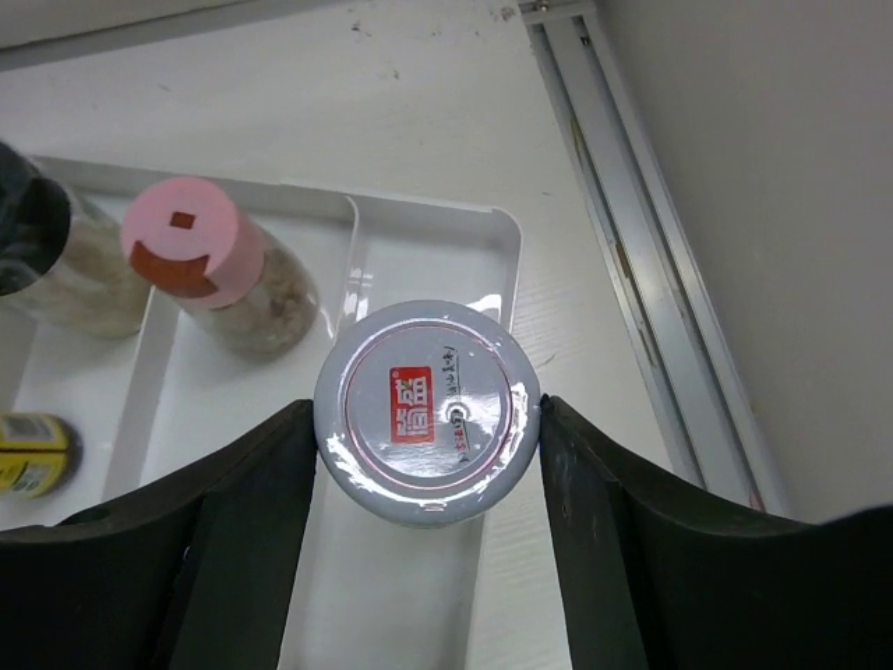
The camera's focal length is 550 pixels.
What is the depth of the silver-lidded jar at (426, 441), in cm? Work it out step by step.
True size ≈ 6.0 cm
Edges: (426, 302), (426, 526)
Size in the image = 526 - 302 = 224 px
Distance from the camera = focal length * true size / size in the image = 550 * 6.0 / 224 = 14.7 cm
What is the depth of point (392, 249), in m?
0.325
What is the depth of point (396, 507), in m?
0.137
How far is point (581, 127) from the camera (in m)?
0.367
